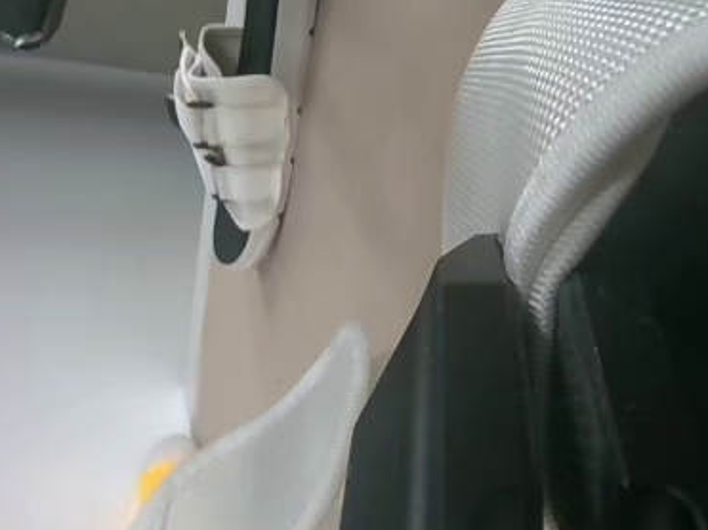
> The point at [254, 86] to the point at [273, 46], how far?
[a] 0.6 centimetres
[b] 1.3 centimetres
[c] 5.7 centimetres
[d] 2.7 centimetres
[d] 2.7 centimetres
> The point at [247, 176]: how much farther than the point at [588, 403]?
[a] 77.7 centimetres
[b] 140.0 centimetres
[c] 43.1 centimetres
[c] 43.1 centimetres
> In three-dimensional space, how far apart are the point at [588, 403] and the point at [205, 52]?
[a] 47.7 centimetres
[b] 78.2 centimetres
[a] 47.7 centimetres
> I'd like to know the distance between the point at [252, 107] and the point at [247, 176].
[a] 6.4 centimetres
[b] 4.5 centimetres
[b] 4.5 centimetres
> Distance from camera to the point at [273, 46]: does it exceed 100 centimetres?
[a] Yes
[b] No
[b] No
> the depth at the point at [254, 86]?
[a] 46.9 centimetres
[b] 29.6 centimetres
[a] 46.9 centimetres
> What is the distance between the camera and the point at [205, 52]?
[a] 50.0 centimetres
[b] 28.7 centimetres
[a] 50.0 centimetres
